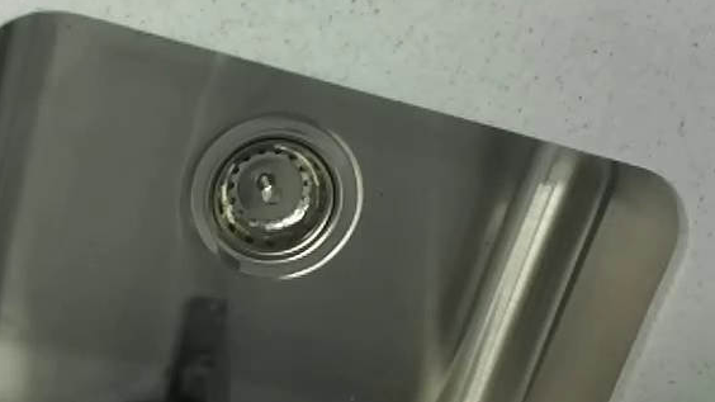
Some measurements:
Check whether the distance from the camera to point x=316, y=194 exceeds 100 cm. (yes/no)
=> No.
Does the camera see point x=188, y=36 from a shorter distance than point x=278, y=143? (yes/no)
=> Yes.
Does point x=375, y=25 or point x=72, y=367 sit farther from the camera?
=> point x=72, y=367
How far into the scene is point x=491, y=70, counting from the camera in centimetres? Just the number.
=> 46.6
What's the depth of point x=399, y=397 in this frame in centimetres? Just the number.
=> 69.0
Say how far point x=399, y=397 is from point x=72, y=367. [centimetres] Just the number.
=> 23.7
